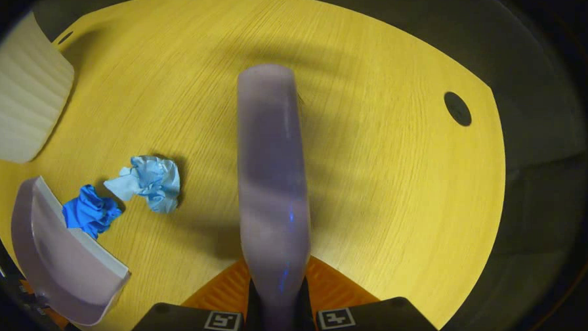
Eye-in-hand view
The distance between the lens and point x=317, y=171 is 0.16 metres.
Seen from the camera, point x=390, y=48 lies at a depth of 0.20 metres.
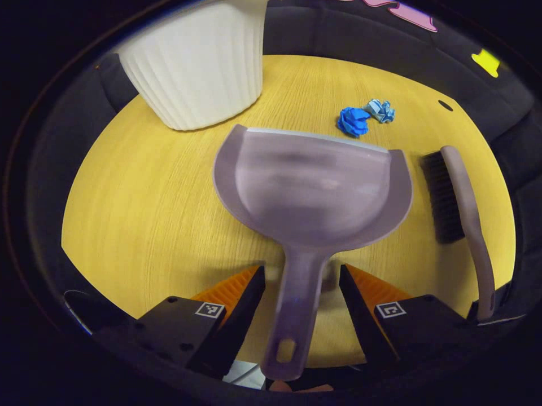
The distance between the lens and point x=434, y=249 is 0.15 metres.
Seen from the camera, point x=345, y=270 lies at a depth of 0.12 metres.
